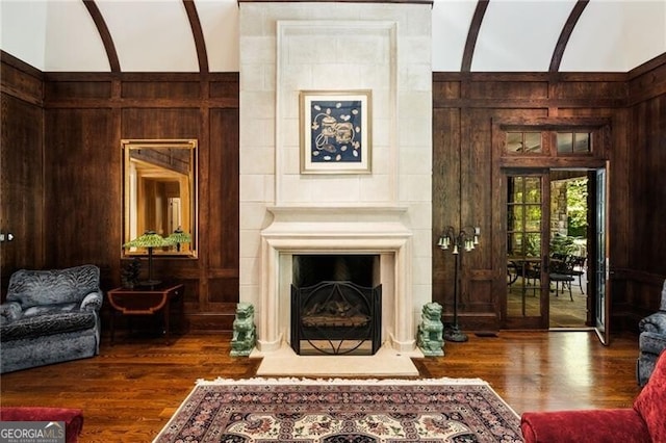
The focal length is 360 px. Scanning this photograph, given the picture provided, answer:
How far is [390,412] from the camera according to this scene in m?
2.68

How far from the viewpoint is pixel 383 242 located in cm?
378

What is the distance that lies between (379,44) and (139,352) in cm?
426

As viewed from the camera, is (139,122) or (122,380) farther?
(139,122)

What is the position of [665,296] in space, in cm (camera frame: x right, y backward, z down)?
(302, -326, 69)

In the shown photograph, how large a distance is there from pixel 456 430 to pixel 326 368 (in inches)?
52.0

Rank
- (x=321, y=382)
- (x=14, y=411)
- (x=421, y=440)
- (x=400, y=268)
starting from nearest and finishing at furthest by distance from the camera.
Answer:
1. (x=14, y=411)
2. (x=421, y=440)
3. (x=321, y=382)
4. (x=400, y=268)

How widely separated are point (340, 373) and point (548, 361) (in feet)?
7.08

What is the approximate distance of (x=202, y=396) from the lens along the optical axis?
2898 millimetres

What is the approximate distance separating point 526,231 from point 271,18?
13.3 feet

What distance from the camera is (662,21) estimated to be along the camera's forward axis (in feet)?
13.2

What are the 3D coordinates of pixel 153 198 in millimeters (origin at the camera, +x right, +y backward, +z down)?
(-2271, -4539, -296)

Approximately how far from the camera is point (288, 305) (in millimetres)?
3996

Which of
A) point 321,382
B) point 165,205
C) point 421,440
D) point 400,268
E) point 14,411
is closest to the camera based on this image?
point 14,411

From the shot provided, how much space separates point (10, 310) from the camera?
11.8 ft

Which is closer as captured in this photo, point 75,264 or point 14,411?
point 14,411

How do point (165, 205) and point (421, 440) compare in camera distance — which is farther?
point (165, 205)

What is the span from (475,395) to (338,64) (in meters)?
3.49

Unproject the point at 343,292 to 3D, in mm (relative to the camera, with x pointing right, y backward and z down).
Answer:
(118, -3869, 769)

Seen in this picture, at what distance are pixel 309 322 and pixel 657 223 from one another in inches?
168

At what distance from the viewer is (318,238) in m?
3.76

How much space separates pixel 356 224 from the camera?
386 centimetres

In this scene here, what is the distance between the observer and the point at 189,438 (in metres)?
2.37
